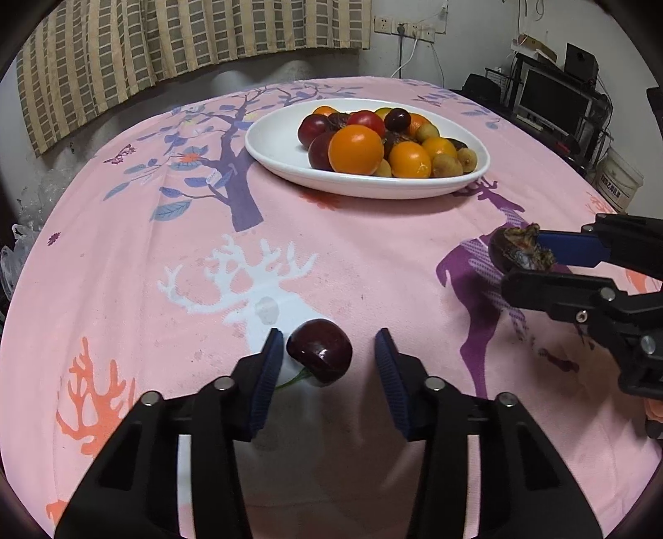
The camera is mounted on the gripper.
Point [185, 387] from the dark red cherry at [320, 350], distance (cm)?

That's roughly 7.6 cm.

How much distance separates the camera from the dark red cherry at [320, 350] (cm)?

About 10.2 cm from the camera.

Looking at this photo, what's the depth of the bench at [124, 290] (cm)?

Approximately 13.8 cm.

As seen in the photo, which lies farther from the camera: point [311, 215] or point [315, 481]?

Point [311, 215] is the more distant one.

